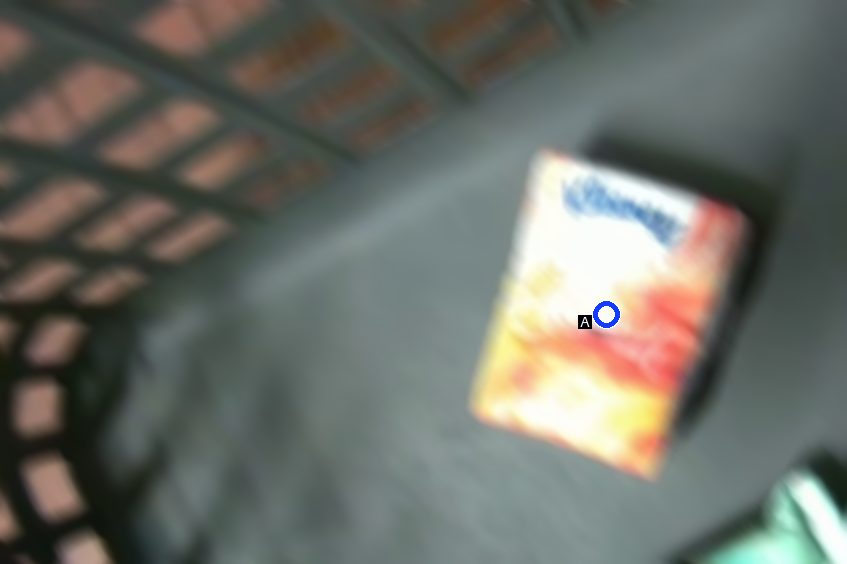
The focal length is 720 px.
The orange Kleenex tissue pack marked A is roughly 0.05 metres across.
